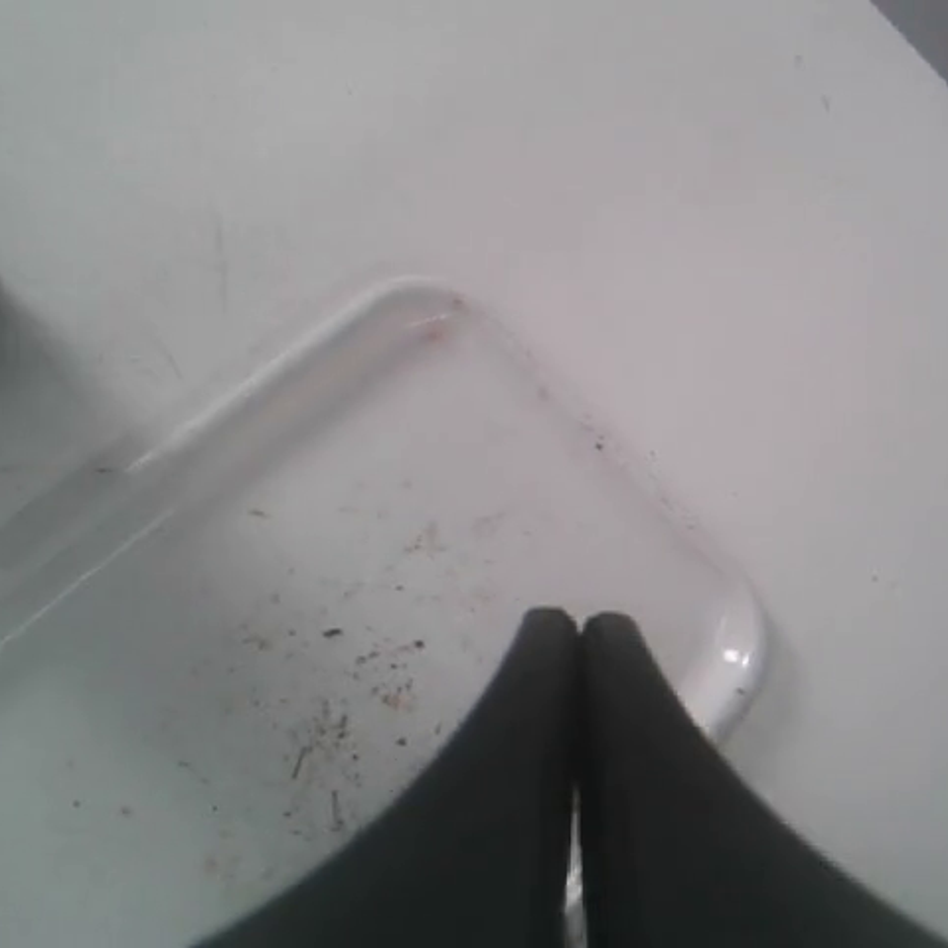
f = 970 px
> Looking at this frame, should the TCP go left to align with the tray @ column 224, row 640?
yes
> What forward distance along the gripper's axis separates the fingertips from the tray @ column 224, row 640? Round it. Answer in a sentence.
The approach-axis offset between the TCP and the tray @ column 224, row 640 is 0.15 m.
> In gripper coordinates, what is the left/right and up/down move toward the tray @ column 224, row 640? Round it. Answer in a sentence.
The in-plane displacement from the gripper axis to the tray @ column 224, row 640 amounts to 0.11 m to the left and 0.09 m down.
